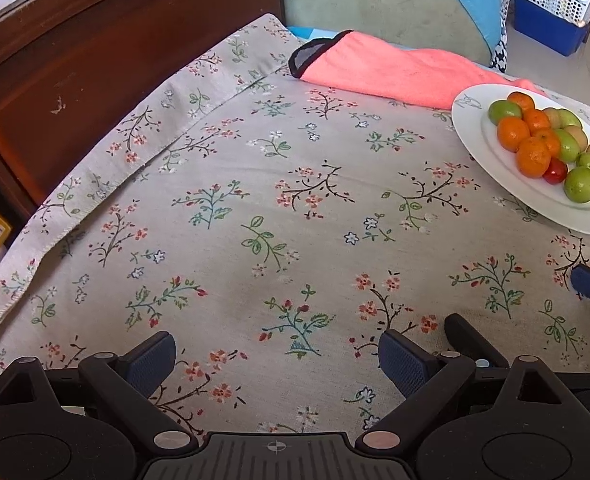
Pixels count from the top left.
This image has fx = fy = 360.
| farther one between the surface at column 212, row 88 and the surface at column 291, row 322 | The surface at column 212, row 88 |
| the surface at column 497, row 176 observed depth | 237 millimeters |
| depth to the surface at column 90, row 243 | 248 millimeters |
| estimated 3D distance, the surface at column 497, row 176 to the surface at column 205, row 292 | 224 millimeters |
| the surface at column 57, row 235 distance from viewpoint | 226 millimeters |
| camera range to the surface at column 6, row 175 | 224 millimeters |
